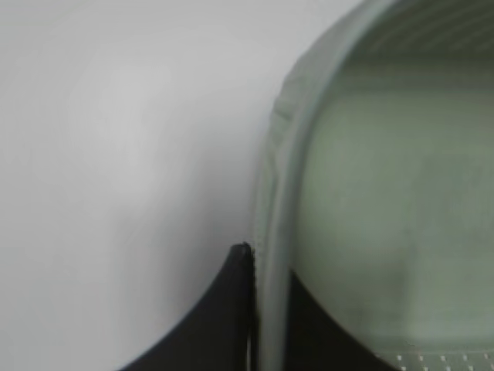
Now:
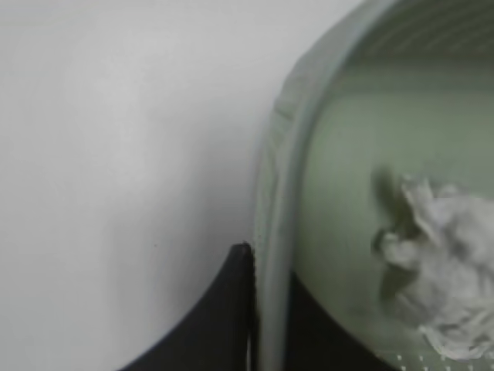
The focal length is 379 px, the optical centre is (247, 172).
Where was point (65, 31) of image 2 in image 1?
[68, 76]
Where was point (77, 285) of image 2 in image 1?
[80, 306]
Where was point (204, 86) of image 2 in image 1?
[195, 122]
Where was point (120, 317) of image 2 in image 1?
[120, 335]
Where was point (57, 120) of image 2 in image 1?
[61, 156]
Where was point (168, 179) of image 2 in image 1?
[163, 206]
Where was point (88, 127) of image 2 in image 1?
[89, 161]
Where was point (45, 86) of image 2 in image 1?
[50, 126]
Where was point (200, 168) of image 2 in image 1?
[192, 195]
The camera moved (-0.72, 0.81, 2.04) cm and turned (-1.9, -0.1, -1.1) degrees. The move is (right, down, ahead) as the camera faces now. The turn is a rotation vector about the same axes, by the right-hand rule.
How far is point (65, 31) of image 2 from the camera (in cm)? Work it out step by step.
In image 1: (68, 76)
Lens distortion: small
Without the rotation = (68, 76) rotated by (1.9, 0.1, 1.1) degrees = (69, 59)
Shift in y = 59 - 31 = 28 px
Pixels from centre = 59 - 172 = -113 px
Depth = (focal length * move down - pixels from centre * move ahead) / shift = (379 * 0.81 - (-113) * 2.04) / 28 = (306.99 - (-230.52)) / 28 = 537.51 / 28 = 19.2 cm
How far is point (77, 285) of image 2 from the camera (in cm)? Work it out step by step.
In image 1: (80, 306)
Lens distortion: small
Without the rotation = (80, 306) rotated by (1.9, 0.1, 1.1) degrees = (80, 289)
Shift in y = 289 - 285 = 4 px, too small to triangulate
Depth ≈ 21.2 cm
